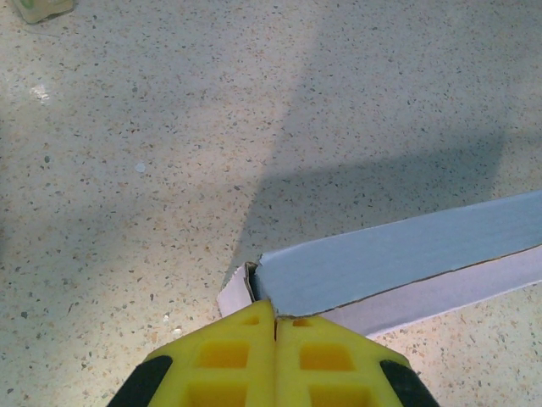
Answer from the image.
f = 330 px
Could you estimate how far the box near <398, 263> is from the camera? 11.0cm
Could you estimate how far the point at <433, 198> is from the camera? 28.5cm
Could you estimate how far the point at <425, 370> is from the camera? 23.0cm
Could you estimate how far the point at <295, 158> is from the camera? 27.3cm
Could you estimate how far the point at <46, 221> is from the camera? 21.8cm
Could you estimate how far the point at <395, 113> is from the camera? 31.3cm
